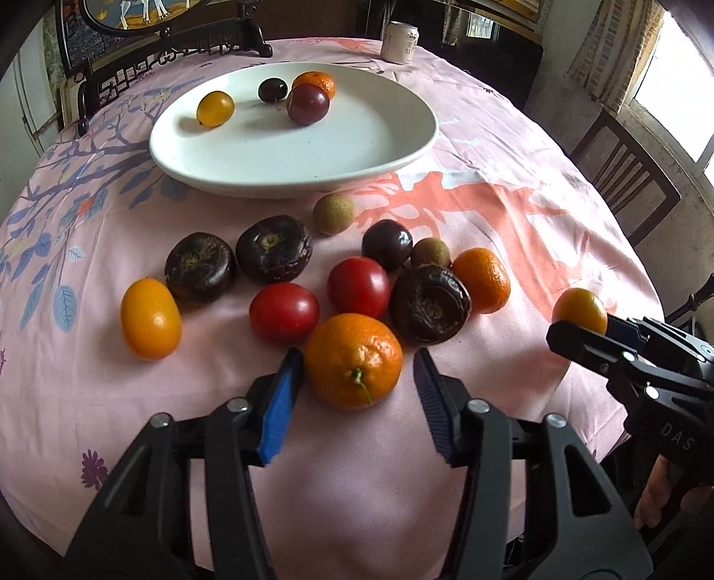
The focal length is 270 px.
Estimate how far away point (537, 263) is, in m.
0.182
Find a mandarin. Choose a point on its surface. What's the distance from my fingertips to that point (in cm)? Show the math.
Where the fingertips would meet: at (356, 354), depth ≈ 13.1 cm
Mandarin: at (354, 360), depth ≈ 9.5 cm
Forward = object depth - fingertip depth = 9.5 - 13.1 = -3.6 cm
Right of the fingertips ≈ -0.1 cm
Down from the fingertips ≈ -0.7 cm
Distance = √(forward² + right² + down²) = √((-3.6)² + (-0.1)² + (-0.7)²) = 3.7 cm
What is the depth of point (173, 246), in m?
0.147
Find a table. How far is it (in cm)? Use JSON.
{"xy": [513, 214], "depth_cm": 19.8}
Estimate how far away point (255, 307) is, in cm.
11.5
